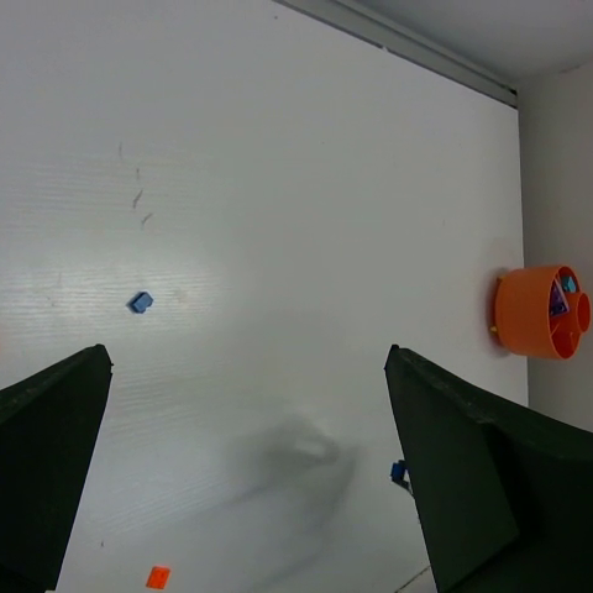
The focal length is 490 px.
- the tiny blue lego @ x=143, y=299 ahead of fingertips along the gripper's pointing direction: 7 in
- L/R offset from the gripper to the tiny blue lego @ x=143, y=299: 4 in to the left
